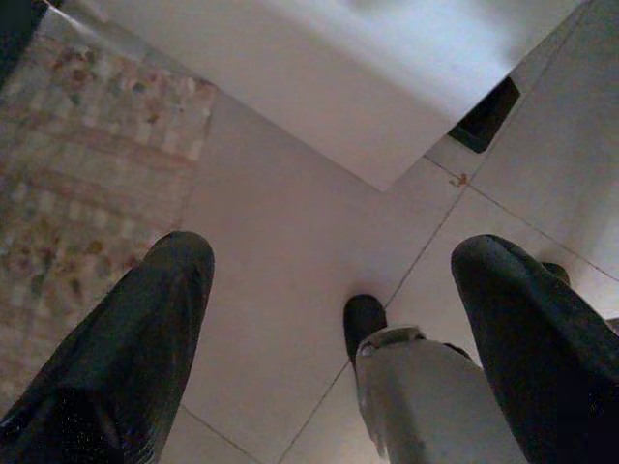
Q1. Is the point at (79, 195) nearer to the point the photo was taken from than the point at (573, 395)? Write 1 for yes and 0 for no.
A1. 0

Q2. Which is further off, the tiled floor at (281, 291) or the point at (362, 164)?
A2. The tiled floor at (281, 291)

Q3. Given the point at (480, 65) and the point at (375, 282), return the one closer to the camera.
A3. The point at (480, 65)

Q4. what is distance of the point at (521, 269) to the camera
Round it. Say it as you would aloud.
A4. Eight centimetres

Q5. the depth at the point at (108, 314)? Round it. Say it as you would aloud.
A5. Six centimetres

